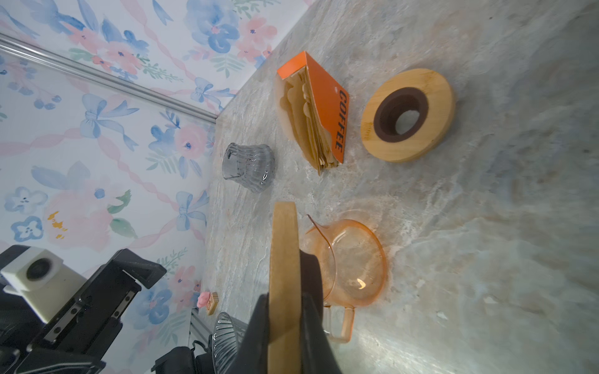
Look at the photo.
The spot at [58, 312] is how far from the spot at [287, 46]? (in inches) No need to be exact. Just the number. 24
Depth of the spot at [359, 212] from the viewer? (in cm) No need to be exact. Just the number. 30
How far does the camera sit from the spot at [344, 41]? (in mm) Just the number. 369
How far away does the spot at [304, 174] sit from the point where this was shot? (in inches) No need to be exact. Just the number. 16
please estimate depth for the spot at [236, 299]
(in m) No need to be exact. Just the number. 0.53
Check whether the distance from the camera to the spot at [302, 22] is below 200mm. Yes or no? no
